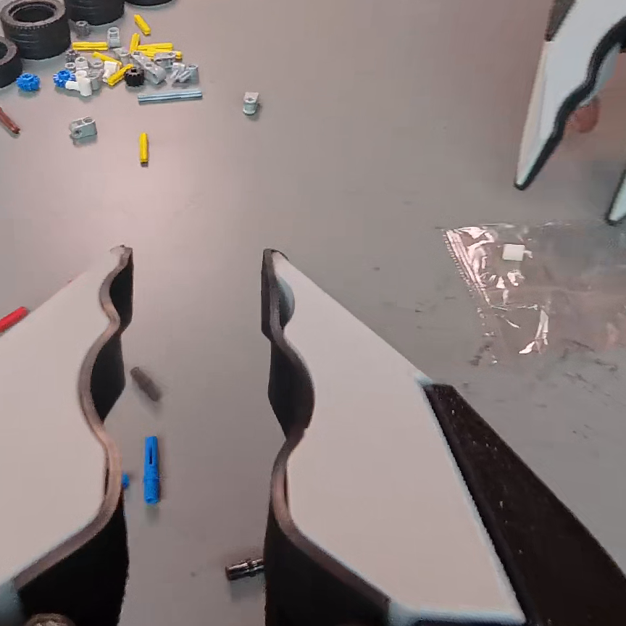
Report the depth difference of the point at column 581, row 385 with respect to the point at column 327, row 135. -3.3 inches
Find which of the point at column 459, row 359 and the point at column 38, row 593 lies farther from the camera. The point at column 459, row 359
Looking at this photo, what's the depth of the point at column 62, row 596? 2.5 inches
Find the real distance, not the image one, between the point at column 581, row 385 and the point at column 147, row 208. 8.2 inches
